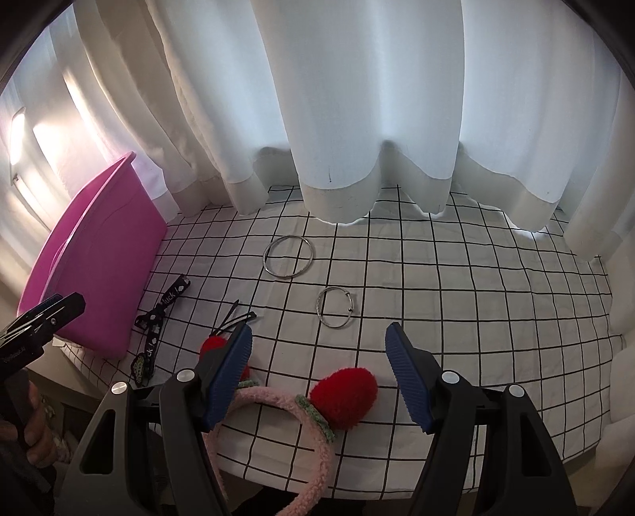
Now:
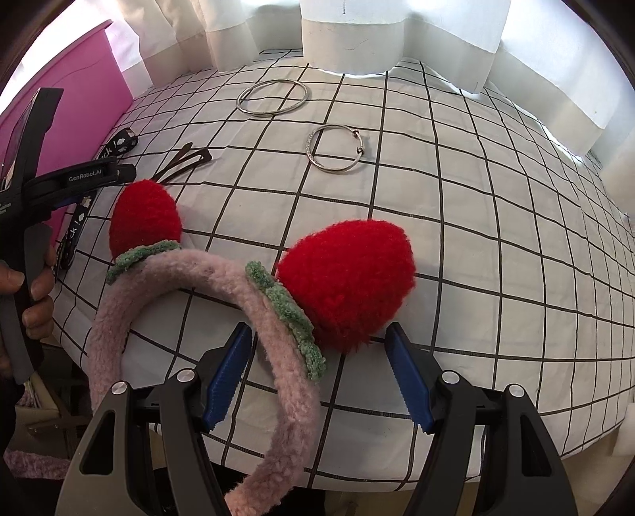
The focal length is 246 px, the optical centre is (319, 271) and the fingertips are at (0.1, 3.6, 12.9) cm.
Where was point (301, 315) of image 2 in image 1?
[322, 420]
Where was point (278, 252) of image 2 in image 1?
[307, 381]
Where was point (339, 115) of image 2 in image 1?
[336, 274]
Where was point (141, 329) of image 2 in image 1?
[229, 423]
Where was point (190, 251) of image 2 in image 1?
[263, 387]
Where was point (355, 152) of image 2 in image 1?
[347, 310]
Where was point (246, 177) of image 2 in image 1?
[282, 332]
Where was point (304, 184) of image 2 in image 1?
[318, 337]
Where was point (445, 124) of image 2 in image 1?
[412, 263]
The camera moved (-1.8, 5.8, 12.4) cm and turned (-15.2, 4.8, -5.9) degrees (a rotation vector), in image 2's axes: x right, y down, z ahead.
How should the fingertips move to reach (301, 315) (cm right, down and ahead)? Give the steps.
In image 1: (322, 420)
Lens distortion: too large to triangulate
Estimated depth ≈ 8.7 cm
Right of the camera = (x - centre x) * depth / focal length = (301 - 319) * 8.7 / 246 = -0.6 cm
Down from the camera = (y - centre y) * depth / focal length = (315 - 271) * 8.7 / 246 = 1.6 cm
Offset = (right, down, depth) - fingertips = (-0.6, 1.6, 8.7) - (0.1, 3.6, 12.9) = (-0.7, -2.0, -4.2) cm
Between the fingers? no
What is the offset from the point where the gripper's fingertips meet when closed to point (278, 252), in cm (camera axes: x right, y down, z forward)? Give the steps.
In image 1: (307, 381)
Lens distortion: too large to triangulate
Estimated depth ≈ 14.0 cm
Right of the camera = (x - centre x) * depth / focal length = (278 - 319) * 14.0 / 246 = -2.3 cm
Down from the camera = (y - centre y) * depth / focal length = (252 - 271) * 14.0 / 246 = -1.1 cm
Offset = (right, down, depth) - fingertips = (-2.3, -1.1, 14.0) - (0.1, 3.6, 12.9) = (-2.4, -4.7, 1.1) cm
Between the fingers? no
